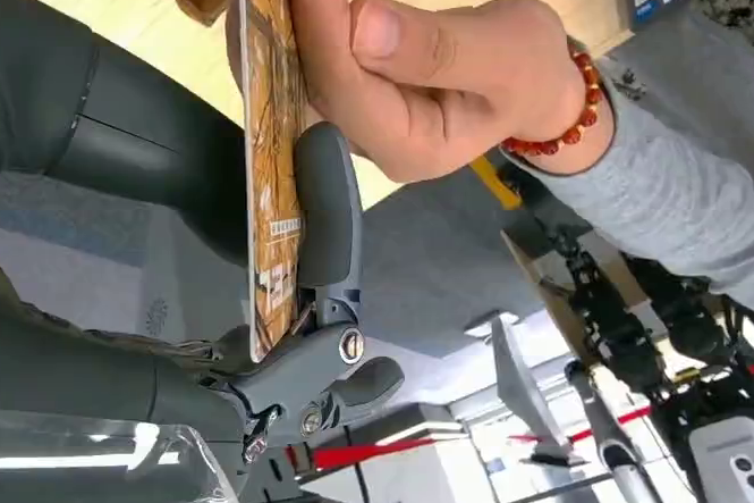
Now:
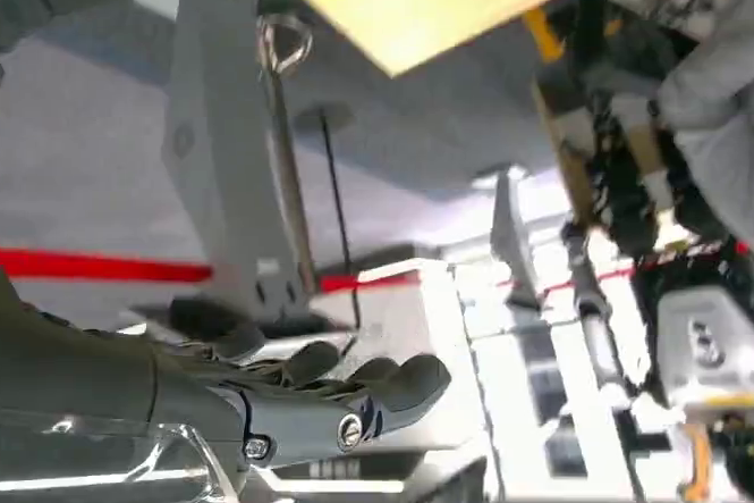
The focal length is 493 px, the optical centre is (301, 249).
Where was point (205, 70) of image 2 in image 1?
[178, 245]
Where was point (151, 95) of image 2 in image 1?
[136, 276]
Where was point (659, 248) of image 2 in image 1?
[669, 377]
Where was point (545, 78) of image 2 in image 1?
[512, 226]
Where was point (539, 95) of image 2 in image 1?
[511, 243]
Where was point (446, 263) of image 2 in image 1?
[459, 423]
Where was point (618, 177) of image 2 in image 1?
[604, 311]
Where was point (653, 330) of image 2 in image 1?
[694, 475]
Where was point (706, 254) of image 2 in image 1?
[721, 379]
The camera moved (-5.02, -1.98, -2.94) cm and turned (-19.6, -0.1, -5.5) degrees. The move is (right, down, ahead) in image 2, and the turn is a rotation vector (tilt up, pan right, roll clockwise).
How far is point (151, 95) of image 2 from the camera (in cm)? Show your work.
Same point in image 1: (136, 276)
Lens distortion: small
Corrected for the turn = (136, 276) rotated by (19.6, 0.1, 5.5) degrees = (136, 86)
Disparity in x = 136 - 151 = -15 px
Pixels from centre = 136 - 301 = -165 px
Depth = (focal length * move right - pixels from centre * move ahead) / disparity = (493 * (-5.02) - (-165) * (-2.94)) / (-15) = (-2474.86 - 485.1) / (-15) = -2959.96 / (-15) = 197.3 cm
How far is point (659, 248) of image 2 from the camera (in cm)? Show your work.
Same point in image 1: (669, 377)
Lens distortion: small
Corrected for the turn = (669, 377) rotated by (19.6, 0.1, 5.5) degrees = (650, 239)
Disparity in x = 650 - 659 = -9 px, too small to triangulate
Depth ~ 156.5 cm
